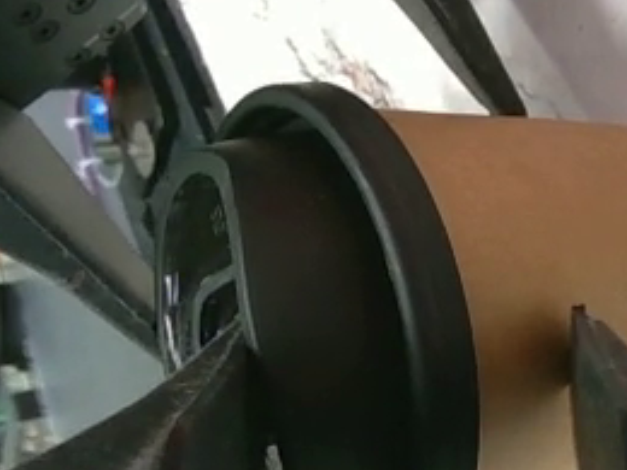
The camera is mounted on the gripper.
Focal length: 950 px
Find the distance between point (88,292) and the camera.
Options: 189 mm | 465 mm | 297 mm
189 mm
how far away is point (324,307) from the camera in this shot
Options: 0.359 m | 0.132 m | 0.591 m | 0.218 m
0.132 m
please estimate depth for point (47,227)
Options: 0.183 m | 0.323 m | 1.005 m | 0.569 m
0.183 m
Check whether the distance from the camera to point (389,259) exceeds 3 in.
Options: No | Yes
Yes
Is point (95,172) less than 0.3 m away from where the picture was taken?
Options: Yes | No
No
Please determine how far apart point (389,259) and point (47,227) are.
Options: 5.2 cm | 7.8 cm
7.8 cm
